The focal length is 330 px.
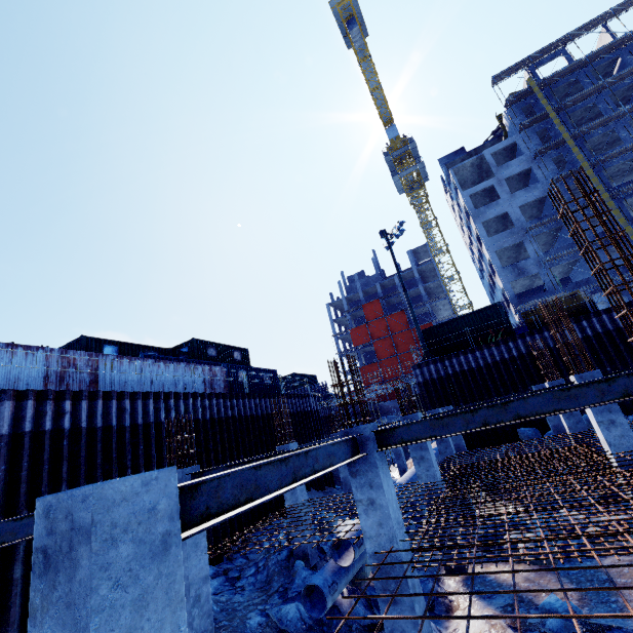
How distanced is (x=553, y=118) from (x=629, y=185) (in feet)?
33.7

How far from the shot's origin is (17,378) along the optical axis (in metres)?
11.9

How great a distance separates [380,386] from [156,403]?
72.2 ft

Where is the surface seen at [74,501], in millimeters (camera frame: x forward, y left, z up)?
(2012, 1469, -1124)

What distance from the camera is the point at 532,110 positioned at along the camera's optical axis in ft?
133

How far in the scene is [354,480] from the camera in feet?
20.2

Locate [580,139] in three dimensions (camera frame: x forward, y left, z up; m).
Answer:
(35.34, -28.69, 19.26)

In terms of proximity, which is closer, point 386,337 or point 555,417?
point 555,417

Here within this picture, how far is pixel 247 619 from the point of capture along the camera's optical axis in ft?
29.7

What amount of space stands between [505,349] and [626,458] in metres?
13.3

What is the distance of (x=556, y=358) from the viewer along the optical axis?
1932cm

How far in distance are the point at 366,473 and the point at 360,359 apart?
6145cm

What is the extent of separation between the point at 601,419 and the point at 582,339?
43.5 ft

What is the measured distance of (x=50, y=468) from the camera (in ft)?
32.3

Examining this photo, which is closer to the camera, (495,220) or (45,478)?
(45,478)

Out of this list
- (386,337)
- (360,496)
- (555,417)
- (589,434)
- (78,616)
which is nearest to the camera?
(78,616)

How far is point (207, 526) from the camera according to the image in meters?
2.69

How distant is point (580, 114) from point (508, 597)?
49.4 m

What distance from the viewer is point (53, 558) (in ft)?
6.52

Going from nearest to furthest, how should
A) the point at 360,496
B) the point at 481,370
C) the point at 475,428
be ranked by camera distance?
1. the point at 475,428
2. the point at 360,496
3. the point at 481,370

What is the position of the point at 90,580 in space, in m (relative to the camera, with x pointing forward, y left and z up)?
(1.81, 1.23, -1.44)

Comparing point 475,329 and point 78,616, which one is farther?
point 475,329

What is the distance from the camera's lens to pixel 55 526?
80.4 inches
